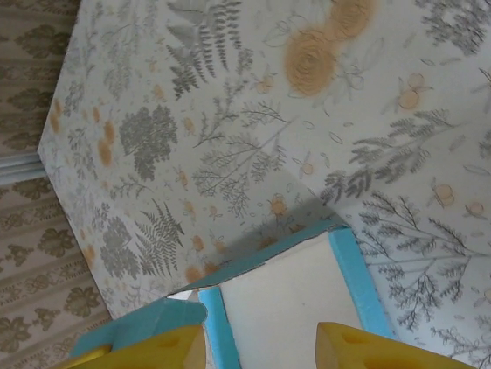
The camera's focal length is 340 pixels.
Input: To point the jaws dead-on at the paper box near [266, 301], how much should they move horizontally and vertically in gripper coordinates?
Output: Move the gripper 11 millimeters right and 160 millimeters down.
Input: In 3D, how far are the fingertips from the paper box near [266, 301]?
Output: I estimate 262 millimeters.
